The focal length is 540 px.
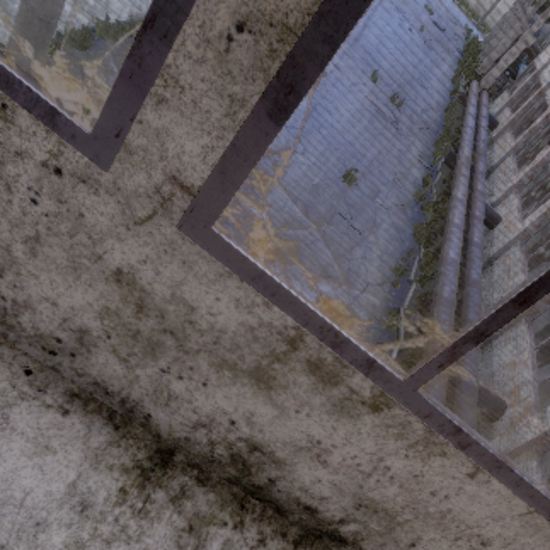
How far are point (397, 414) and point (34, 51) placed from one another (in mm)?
9836

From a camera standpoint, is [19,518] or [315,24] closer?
[315,24]

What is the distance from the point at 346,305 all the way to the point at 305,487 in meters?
10.3

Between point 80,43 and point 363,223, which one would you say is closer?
point 80,43

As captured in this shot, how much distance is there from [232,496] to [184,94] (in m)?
1.39

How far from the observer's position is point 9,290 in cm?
187

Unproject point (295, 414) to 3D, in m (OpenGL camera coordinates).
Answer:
(0.07, -0.46, -1.76)

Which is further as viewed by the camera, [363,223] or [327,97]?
[327,97]

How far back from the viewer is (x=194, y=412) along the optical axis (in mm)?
1905

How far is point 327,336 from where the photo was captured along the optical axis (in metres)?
1.58

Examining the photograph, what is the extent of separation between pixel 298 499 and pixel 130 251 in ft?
3.53

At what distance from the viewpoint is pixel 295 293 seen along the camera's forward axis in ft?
5.09

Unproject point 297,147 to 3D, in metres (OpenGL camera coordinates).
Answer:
(0.74, 3.34, -15.78)

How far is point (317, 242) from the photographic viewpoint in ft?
43.2

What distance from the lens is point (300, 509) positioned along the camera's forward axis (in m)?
2.01

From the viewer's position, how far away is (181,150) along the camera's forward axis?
4.74 feet

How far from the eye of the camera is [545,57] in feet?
104

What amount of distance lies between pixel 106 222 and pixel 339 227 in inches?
508

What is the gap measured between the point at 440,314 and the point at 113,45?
910 cm

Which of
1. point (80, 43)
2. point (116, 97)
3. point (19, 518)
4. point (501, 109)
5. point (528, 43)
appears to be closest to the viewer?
point (116, 97)

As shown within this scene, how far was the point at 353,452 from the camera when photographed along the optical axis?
1767 millimetres

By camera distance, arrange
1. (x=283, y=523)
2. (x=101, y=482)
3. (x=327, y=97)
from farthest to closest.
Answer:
(x=327, y=97) → (x=283, y=523) → (x=101, y=482)

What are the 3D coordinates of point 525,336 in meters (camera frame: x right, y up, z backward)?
(5.99, -1.45, -12.17)
